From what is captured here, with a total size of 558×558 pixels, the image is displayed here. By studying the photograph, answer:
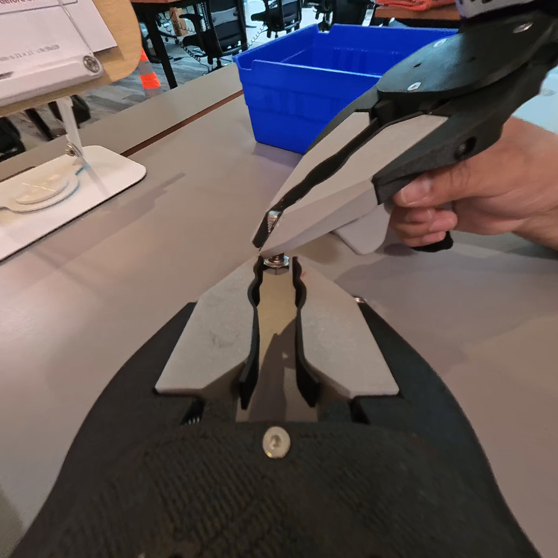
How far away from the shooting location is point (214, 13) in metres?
2.100

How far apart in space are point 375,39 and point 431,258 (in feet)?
1.209

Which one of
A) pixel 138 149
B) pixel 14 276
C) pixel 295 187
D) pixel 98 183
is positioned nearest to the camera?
pixel 295 187

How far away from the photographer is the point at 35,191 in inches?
11.90

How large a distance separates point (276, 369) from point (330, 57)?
19.84 inches

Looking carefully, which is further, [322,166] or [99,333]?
[99,333]

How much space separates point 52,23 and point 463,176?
1.120ft

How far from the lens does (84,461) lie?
0.050 meters

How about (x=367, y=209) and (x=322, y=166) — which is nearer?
(x=367, y=209)

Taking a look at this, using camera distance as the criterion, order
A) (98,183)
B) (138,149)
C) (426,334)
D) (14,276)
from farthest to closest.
(138,149) → (98,183) → (14,276) → (426,334)

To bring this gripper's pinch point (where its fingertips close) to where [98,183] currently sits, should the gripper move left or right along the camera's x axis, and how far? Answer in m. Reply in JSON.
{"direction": "left", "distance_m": 0.248}

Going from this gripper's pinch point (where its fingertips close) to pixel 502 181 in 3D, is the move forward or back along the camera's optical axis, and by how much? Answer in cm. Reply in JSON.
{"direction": "back", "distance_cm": 2.7}

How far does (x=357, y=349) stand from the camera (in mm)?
75

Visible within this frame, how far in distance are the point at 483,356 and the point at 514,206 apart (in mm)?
105

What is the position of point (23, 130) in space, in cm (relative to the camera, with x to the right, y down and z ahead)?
(-256.4, -148.7, 234.6)

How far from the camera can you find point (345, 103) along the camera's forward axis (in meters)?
0.259

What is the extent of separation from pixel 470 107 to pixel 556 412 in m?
0.191

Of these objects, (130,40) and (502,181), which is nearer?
(502,181)

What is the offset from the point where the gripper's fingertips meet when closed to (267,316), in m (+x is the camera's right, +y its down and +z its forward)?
(-0.009, 0.046, 0.045)

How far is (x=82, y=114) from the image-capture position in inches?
63.50

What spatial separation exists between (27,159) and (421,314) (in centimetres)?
60.2

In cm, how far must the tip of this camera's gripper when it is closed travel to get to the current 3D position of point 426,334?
13.2

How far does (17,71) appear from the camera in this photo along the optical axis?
193 mm

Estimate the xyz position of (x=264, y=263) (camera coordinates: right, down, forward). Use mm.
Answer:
(-9, -9, 138)

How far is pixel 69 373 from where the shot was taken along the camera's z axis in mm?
177

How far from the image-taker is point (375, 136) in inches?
4.63

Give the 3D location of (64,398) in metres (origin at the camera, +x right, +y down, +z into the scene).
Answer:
(-0.153, 0.085, 0.167)
